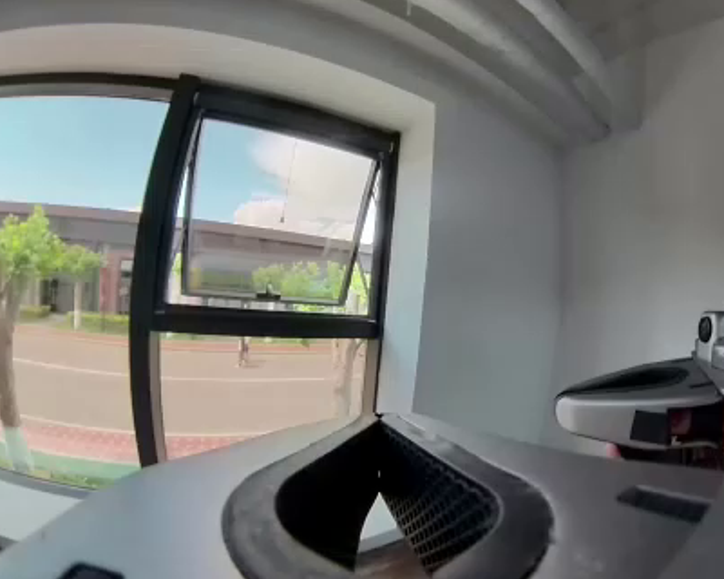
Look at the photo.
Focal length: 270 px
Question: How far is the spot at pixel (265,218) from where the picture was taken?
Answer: 1169 mm

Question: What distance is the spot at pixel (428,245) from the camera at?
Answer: 920 mm

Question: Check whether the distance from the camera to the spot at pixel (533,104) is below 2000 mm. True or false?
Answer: true

